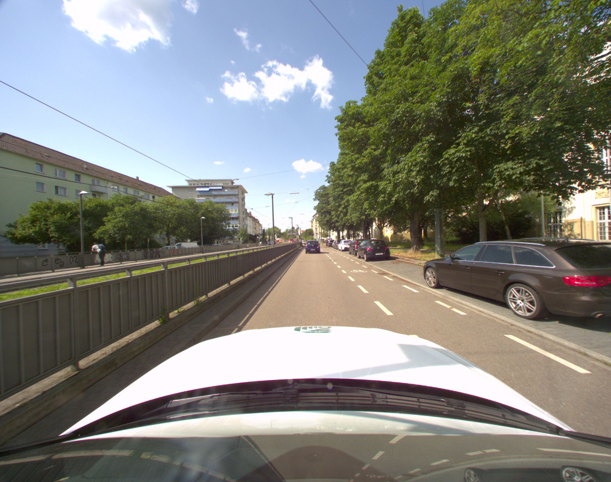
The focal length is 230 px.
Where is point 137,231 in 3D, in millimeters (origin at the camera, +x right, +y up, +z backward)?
(-21376, 963, -28346)

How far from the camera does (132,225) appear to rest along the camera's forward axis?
27.0 meters

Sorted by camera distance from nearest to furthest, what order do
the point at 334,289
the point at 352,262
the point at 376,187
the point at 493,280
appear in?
the point at 493,280, the point at 334,289, the point at 352,262, the point at 376,187

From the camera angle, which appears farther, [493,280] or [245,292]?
[245,292]

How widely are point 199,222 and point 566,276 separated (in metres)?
54.0

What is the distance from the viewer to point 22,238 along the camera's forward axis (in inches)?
1025

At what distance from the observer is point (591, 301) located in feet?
11.3

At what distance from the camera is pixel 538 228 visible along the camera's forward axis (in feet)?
82.5

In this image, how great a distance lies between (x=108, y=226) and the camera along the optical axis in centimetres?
2575

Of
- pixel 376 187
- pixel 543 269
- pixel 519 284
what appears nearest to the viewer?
pixel 543 269

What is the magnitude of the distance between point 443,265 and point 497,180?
177 inches

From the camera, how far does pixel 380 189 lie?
1640cm

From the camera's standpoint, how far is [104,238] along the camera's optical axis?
1118 inches

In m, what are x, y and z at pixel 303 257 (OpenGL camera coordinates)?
(-0.51, -1.54, -20.40)

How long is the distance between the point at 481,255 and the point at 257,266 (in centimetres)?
784

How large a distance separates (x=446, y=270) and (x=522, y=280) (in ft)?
6.88

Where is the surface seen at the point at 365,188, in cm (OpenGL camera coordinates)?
(418, 380, -1706)

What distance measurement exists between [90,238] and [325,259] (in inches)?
1147

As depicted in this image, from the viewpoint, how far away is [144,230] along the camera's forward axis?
2857 centimetres

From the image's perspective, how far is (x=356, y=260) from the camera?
1689 centimetres

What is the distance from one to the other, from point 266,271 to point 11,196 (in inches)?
1691

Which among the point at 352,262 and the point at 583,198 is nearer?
the point at 352,262

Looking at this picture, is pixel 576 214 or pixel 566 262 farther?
pixel 576 214
